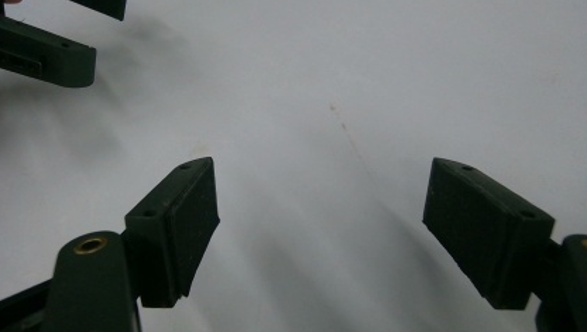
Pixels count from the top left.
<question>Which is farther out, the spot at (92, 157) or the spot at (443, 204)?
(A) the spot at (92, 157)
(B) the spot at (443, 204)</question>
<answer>A</answer>
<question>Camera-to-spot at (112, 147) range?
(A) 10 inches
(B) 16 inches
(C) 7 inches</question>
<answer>C</answer>
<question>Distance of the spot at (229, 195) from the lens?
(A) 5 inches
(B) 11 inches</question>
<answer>A</answer>
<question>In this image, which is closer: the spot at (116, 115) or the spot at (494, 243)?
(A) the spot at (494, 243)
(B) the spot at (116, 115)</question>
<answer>A</answer>
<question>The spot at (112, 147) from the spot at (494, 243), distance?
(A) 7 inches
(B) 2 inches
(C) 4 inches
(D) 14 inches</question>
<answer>A</answer>
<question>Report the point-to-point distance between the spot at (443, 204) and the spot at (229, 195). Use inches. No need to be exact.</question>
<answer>3 inches</answer>
